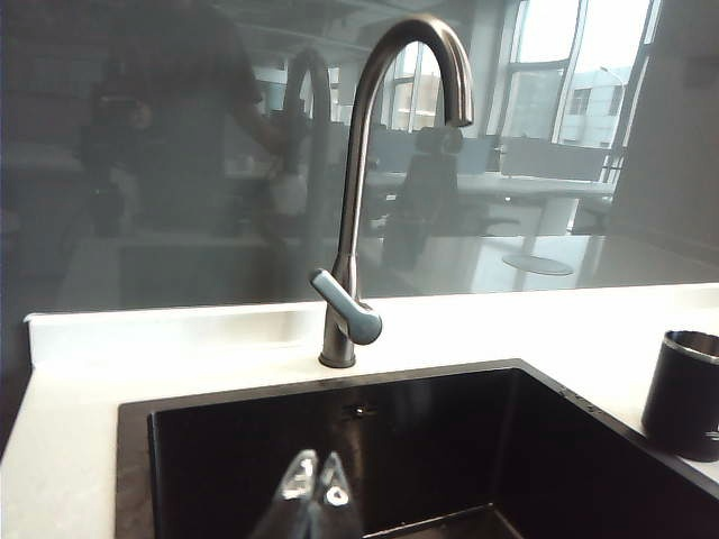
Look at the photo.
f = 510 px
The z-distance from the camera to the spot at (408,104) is 27 in.
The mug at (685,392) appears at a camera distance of 20 in.
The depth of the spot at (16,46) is 19 in.
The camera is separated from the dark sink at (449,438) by 25 in.
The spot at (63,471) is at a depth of 15 in.
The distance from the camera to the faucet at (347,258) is 24 in.
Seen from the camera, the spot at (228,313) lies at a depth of 25 in.
